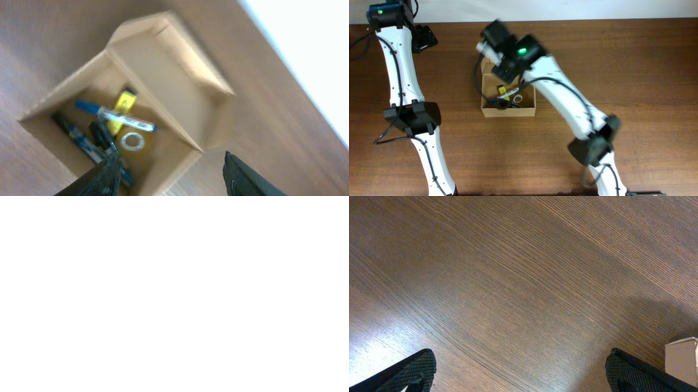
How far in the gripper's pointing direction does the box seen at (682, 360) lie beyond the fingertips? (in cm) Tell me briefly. Approximately 10.0 cm.
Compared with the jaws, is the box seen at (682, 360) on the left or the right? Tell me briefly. That's right.
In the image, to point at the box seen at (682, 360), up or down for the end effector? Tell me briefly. Down.
